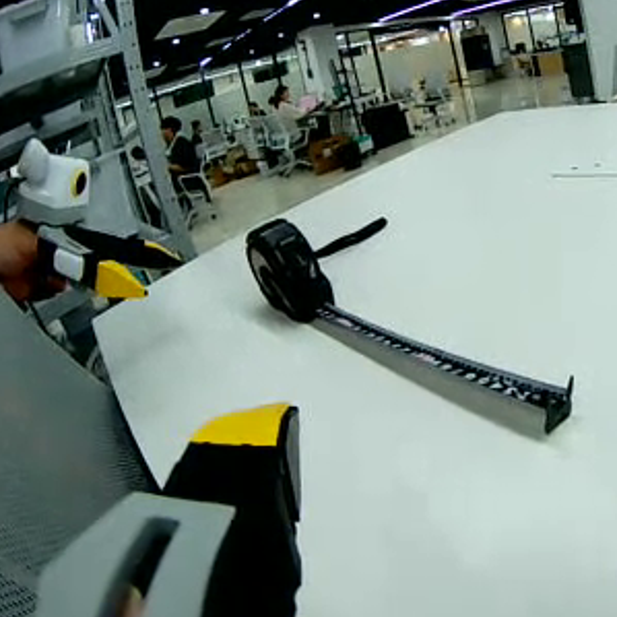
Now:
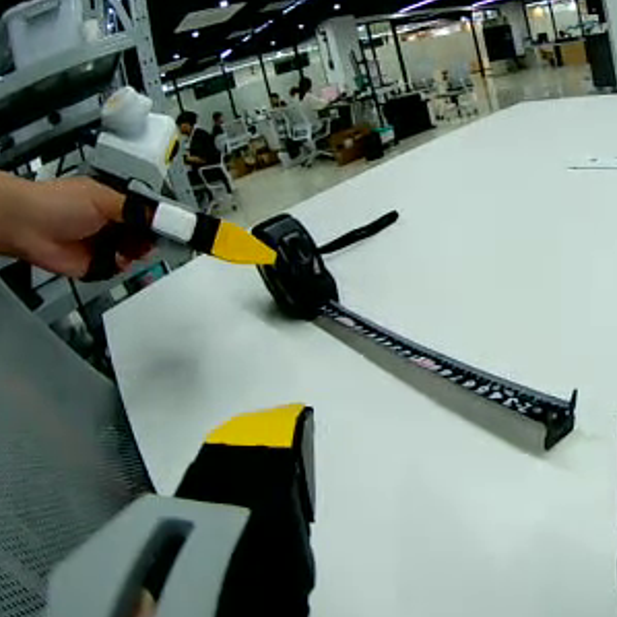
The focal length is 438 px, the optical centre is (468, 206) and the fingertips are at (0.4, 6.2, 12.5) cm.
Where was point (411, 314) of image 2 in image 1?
[405, 313]
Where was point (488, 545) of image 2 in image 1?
[487, 535]
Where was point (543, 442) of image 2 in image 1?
[543, 427]
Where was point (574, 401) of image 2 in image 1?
[571, 387]
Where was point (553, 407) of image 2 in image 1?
[551, 394]
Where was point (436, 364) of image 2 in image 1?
[436, 359]
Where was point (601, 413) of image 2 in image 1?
[597, 398]
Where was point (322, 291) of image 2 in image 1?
[319, 294]
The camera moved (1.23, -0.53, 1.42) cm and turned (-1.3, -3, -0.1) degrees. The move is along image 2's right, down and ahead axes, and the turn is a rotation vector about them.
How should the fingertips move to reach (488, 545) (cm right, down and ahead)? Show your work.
In image 1: (487, 535)
Lens distortion: too large to triangulate
Depth ≈ 14.1 cm
Right of the camera ≈ 0.8 cm
Down from the camera ≈ 14.0 cm
From the fingertips = (right, down, depth) − fingertips = (0.8, 14.0, 14.1) − (0.4, 6.2, 12.5) = (0.4, 7.8, 1.6) cm
Between the fingers? no
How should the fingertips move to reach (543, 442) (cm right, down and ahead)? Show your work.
In image 1: (543, 427)
Lens distortion: too large to triangulate
Depth ≈ 18.1 cm
Right of the camera ≈ 3.5 cm
Down from the camera ≈ 11.0 cm
From the fingertips = (right, down, depth) − fingertips = (3.5, 11.0, 18.1) − (0.4, 6.2, 12.5) = (3.1, 4.8, 5.6) cm
Between the fingers? no
